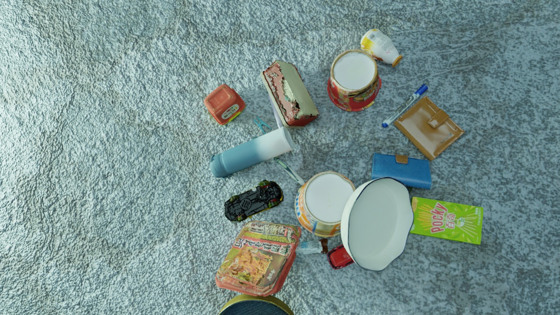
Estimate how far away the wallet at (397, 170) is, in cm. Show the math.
Edges: (372, 167), (430, 175)
True span: about 13.9 cm
Span in pixels = sqrt((430 - 372)^2 + (175 - 167)^2) = 59 px
Focal length: about 400 px
Depth = focal length * true span / span in pixels = 400 * 13.9 / 59 = 94.2 cm
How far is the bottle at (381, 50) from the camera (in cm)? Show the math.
Edges: (363, 34), (400, 61)
True span: about 11.3 cm
Span in pixels = sqrt((400 - 363)^2 + (61 - 34)^2) = 46 px
Depth = focal length * true span / span in pixels = 400 * 11.3 / 46 = 98.3 cm
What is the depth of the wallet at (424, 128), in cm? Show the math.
Edges: (409, 108), (447, 147)
True span: about 13.2 cm
Span in pixels = sqrt((447 - 409)^2 + (147 - 108)^2) = 54 px
Depth = focal length * true span / span in pixels = 400 * 13.2 / 54 = 97.8 cm
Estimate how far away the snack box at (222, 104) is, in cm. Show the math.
Edges: (213, 90), (235, 117)
True span: about 9.1 cm
Span in pixels = sqrt((235 - 213)^2 + (117 - 90)^2) = 35 px
Depth = focal length * true span / span in pixels = 400 * 9.1 / 35 = 104.0 cm
